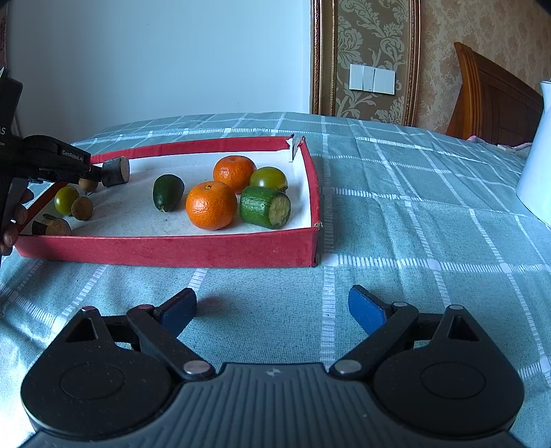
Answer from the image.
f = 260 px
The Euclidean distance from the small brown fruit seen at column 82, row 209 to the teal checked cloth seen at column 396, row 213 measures 12.5 inches.
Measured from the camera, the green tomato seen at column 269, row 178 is 8.9 inches away.
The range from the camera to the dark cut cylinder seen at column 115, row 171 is 9.9 inches.
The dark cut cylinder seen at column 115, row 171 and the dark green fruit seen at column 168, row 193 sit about 3.8 inches from each other.
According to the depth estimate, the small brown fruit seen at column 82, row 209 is 8.4 inches from the camera.
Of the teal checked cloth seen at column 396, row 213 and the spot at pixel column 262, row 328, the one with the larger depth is the teal checked cloth seen at column 396, row 213.
